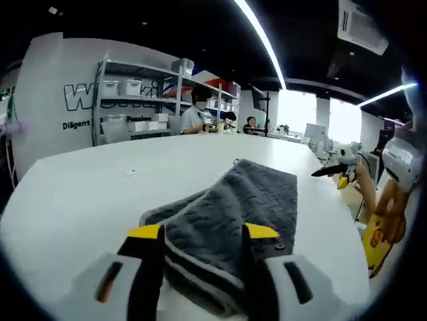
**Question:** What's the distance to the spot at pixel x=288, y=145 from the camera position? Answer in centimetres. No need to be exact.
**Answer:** Maybe 118 centimetres.

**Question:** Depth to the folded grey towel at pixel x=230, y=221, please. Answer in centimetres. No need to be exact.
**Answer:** Somewhere near 16 centimetres.

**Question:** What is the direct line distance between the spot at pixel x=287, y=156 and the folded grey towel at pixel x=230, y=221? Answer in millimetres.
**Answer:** About 718 millimetres, straight-line.

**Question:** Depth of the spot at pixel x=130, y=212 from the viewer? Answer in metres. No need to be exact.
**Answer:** 0.20 metres from the camera.

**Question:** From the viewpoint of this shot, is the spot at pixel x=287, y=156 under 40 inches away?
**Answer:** yes

